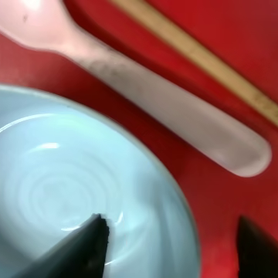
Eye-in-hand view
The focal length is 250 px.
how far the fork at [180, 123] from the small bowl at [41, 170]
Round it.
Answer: 7 cm.
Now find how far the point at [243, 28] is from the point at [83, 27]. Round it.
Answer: 7 cm.
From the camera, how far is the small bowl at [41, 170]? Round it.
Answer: 13 cm.
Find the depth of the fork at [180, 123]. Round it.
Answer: 11 cm.
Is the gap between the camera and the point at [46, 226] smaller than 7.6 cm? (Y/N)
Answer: N.
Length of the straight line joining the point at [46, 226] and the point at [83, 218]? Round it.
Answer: 2 cm.
